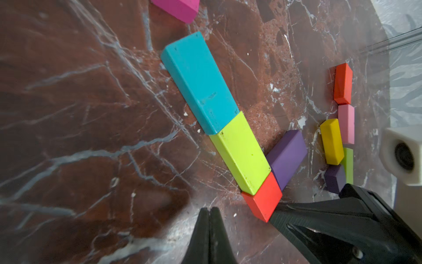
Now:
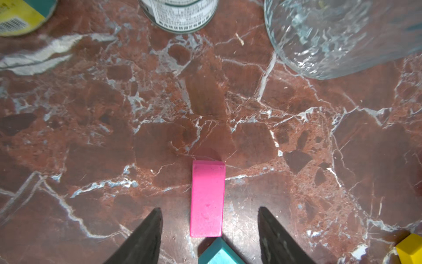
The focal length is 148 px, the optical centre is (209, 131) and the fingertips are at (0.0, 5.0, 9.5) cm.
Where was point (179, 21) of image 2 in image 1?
out of view
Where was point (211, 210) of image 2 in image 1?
out of view
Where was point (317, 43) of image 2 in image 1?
out of view
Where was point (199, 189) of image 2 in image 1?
out of view
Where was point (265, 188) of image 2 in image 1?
[239, 17]
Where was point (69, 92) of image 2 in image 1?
out of view
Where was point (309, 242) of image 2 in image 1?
[271, 95]
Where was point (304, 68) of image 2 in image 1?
out of view
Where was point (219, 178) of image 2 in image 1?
out of view
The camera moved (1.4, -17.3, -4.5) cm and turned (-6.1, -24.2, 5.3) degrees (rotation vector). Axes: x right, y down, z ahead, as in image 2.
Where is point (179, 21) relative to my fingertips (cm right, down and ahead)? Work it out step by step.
In image 1: out of view, so can't triangulate
Estimated depth: about 11.8 cm
Right of the camera: about -2.4 cm
Down from the camera: about -8.2 cm
From the fingertips = (right, down, depth) - fingertips = (-2.4, -8.2, 11.8) - (0.0, 5.0, 9.5) = (-2.4, -13.2, 2.3) cm
Between the fingers? no
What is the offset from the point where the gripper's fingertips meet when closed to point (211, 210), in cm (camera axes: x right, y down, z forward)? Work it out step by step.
In image 1: out of view, so can't triangulate
Estimated depth: about 13.0 cm
Right of the camera: about 0.2 cm
Down from the camera: about 6.5 cm
From the fingertips = (right, down, depth) - fingertips = (0.2, 6.5, 13.0) - (0.0, 5.0, 9.5) = (0.2, 1.5, 3.5) cm
Between the fingers? no
